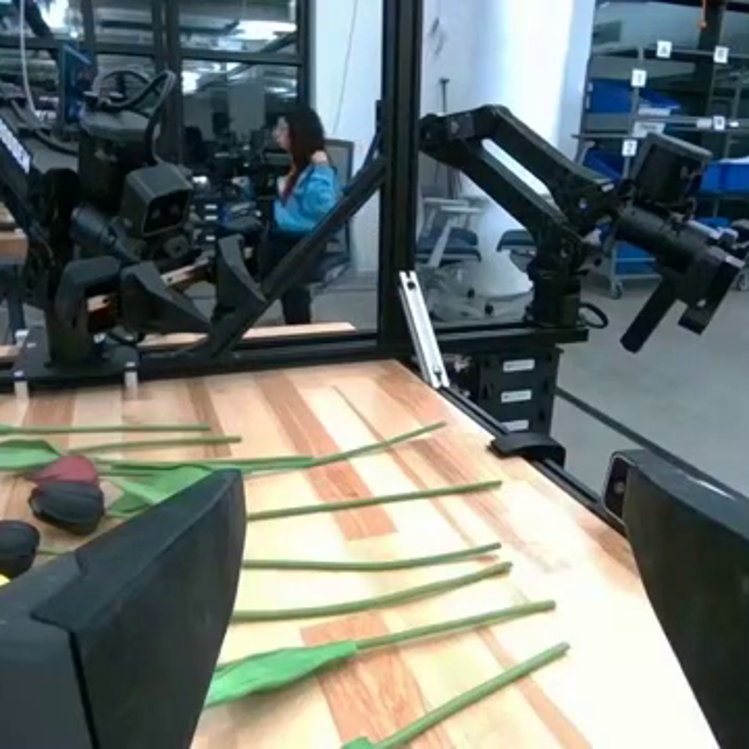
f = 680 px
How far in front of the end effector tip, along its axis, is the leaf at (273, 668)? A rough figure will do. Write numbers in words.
Eighteen centimetres
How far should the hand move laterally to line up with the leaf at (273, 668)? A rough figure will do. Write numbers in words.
Left: seven centimetres
